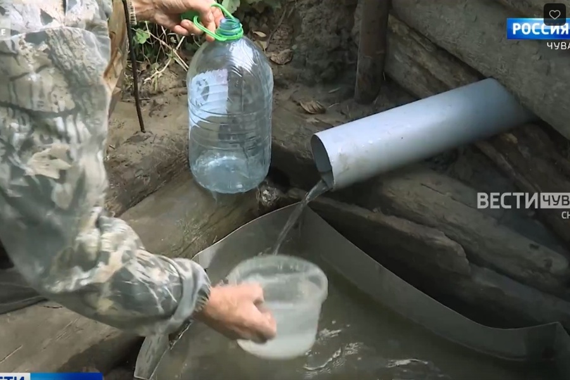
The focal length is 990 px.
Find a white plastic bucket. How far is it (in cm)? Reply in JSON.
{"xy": [285, 301], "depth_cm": 155.0}
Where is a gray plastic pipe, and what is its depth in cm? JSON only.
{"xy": [415, 132], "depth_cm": 161.8}
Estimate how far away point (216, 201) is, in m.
1.74
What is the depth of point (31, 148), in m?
1.09
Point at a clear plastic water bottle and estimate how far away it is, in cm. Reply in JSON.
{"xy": [230, 111], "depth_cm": 184.9}
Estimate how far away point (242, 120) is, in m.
1.85
